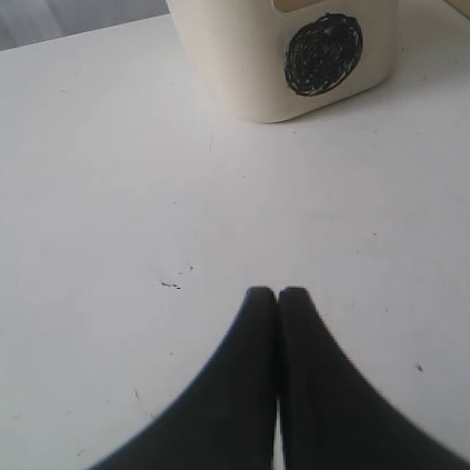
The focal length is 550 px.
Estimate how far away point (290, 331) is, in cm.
9.5
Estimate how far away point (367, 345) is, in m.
0.275
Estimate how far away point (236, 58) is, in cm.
41.0
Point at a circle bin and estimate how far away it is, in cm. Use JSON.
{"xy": [282, 55], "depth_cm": 40.7}
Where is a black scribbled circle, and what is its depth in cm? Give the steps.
Pixel: (323, 52)
Edges: (285, 75), (362, 34)
Span in pixels = √((362 - 285)² + (75 - 34)²) = 87 px
True span ≈ 6.8 cm
Distance from the camera = focal length × true span / span in pixels = 550 × 6.8 / 87 = 43.0 cm
